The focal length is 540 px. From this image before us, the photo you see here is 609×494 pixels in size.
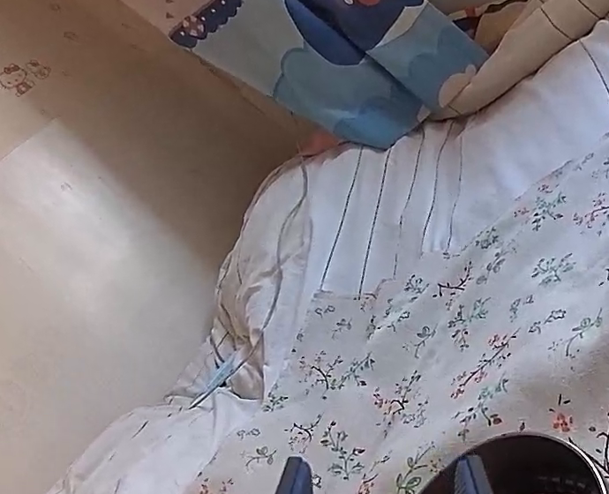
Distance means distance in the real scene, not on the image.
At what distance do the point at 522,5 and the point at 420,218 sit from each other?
46.7cm

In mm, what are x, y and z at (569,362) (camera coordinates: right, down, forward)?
(126, 53, 233)

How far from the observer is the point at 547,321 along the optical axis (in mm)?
280

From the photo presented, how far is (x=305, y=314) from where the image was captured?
68.1 centimetres

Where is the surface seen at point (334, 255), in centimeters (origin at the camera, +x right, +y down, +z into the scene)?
(4.1, 1.1, 73.7)

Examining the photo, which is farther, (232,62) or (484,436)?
(232,62)

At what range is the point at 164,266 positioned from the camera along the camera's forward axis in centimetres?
101.6

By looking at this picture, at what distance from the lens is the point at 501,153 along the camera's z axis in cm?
62.5

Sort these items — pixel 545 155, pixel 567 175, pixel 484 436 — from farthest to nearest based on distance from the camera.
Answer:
pixel 545 155 → pixel 567 175 → pixel 484 436

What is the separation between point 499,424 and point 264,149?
3.623 feet

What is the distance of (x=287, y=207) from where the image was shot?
88.1 centimetres

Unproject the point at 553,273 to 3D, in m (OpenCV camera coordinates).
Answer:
(0.162, 0.013, 0.330)

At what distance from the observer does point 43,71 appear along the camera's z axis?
110.1 cm

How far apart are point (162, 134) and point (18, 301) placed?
19.49 inches

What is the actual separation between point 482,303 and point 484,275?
0.101 ft

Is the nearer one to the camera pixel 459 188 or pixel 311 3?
pixel 459 188

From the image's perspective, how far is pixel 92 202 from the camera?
1.010 m

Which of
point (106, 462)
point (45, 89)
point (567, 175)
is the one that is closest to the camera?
point (567, 175)

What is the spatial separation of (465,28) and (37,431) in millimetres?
995

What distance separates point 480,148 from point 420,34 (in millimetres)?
271

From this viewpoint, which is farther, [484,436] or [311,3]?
[311,3]

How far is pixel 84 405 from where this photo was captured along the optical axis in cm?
82.2

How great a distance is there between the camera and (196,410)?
679 millimetres
